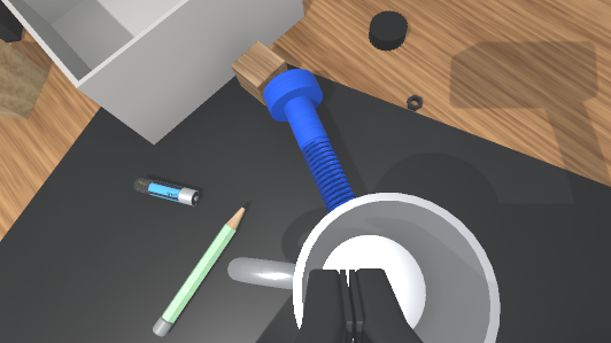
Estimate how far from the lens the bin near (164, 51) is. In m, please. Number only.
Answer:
0.204
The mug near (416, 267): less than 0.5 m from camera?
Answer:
Yep
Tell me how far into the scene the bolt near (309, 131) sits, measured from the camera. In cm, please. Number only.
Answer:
21.2
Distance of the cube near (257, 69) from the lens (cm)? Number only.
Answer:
23.2
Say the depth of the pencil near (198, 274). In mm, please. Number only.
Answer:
212
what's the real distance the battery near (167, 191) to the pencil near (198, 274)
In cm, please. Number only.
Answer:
6.0
